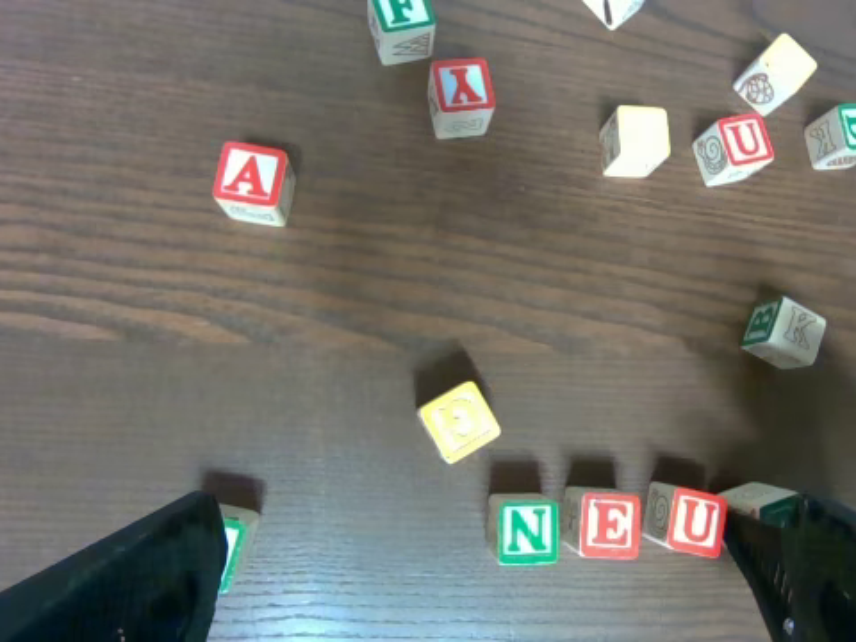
How far across, left or right, is the red-edged cube at x=600, y=532 from the jaws (cm)? Reply in plain English.
Answer: In the left-right direction, the red-edged cube at x=600, y=532 is displaced from the claw by 4.9 cm to the right.
The yellow cube at x=635, y=131 vs the block at x=255, y=181, closer to tool tip? Reply in plain English.
Answer: Given the yellow cube at x=635, y=131 and the block at x=255, y=181, the closer one to the gripper is the block.
how far is the red-edged cube at x=600, y=532 off the gripper line vertically in the hand cam
Answer in cm. Reply in plain English.
Answer: Looking through the wrist camera, the vertical separation between the gripper's forward line and the red-edged cube at x=600, y=532 is 14.5 cm down.
Compute the depth of the red-edged cube at x=600, y=532 in camera coordinates. Answer in cm. Reply in plain English.
Answer: The camera's distance to the red-edged cube at x=600, y=532 comes out to 28.3 cm.
